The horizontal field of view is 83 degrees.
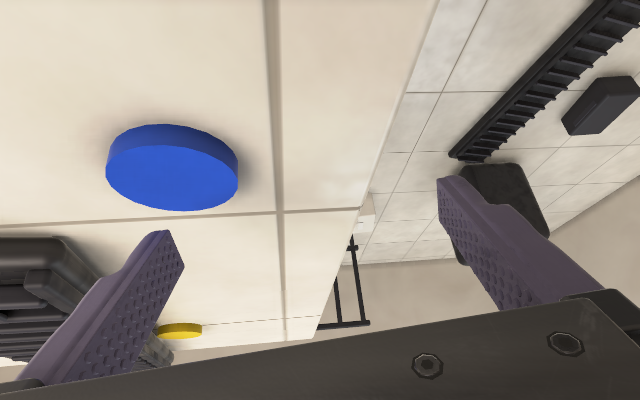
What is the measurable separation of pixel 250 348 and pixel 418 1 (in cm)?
260.3

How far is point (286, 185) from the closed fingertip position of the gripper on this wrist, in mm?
37

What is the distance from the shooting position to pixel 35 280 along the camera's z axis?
0.193m

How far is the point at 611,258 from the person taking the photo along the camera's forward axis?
6.897ft

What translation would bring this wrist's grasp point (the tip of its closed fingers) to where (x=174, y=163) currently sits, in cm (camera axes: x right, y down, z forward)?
(-5.0, -2.4, -1.1)

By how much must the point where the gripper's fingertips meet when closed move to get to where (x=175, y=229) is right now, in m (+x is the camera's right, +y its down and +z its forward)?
(-0.079, 0.007, 0.062)

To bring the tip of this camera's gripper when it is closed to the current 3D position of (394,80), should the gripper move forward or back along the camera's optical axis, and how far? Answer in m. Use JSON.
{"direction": "back", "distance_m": 0.024}

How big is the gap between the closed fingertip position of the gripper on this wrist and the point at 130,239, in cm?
12.9

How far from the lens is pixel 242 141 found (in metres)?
0.149

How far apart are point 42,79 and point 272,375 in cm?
11.7

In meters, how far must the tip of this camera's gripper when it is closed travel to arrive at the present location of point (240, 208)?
0.060

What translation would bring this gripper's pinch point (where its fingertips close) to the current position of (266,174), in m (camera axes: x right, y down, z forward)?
(-0.019, -0.022, 0.020)

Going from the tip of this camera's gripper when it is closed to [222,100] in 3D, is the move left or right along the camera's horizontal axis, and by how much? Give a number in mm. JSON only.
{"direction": "left", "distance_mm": 28}

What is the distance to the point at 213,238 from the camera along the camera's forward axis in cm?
23.0

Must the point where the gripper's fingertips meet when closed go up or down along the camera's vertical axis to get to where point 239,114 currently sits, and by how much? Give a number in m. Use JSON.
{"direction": "up", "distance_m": 0.042}

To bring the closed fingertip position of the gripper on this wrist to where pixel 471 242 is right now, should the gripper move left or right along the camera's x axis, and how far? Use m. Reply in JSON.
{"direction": "right", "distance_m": 0.055}

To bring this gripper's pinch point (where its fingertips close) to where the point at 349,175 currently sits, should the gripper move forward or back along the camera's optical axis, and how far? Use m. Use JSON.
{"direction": "forward", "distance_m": 0.028}

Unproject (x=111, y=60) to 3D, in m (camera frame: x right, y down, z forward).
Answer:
(-0.063, -0.042, 0.110)

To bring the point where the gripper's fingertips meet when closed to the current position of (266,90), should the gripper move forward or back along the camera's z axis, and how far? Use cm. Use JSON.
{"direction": "back", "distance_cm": 2.6}

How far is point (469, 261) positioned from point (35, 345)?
0.363m
